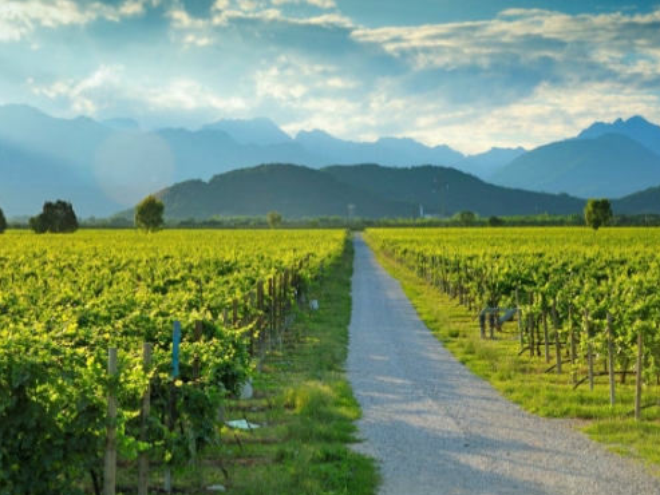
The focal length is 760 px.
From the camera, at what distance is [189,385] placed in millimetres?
9703

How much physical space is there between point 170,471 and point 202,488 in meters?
0.51

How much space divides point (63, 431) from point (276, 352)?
14.8 metres

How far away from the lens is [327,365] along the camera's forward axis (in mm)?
19724

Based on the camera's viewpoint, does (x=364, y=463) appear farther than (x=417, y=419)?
No

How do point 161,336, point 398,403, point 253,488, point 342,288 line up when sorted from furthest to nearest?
point 342,288 → point 398,403 → point 161,336 → point 253,488

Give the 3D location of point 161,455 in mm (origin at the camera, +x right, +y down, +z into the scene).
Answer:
(-2292, 2823, 10376)

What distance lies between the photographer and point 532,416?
14.8 metres

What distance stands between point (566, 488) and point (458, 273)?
24582 millimetres

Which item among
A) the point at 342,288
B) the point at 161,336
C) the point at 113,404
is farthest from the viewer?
the point at 342,288

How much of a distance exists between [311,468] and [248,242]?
5130 cm

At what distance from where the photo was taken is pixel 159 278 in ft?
86.2

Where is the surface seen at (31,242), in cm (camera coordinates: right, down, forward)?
(-2424, -37, 6131)

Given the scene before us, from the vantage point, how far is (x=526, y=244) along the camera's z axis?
188 ft

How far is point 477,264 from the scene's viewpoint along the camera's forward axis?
33.7 m

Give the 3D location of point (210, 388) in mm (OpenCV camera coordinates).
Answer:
(-1545, 1827, 9891)

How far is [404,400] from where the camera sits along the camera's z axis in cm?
1599

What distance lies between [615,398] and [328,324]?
13.1 meters

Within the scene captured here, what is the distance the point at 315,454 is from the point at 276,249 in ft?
121

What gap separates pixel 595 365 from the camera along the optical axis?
1853 centimetres

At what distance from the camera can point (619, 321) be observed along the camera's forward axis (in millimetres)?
16635

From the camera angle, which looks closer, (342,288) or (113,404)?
(113,404)
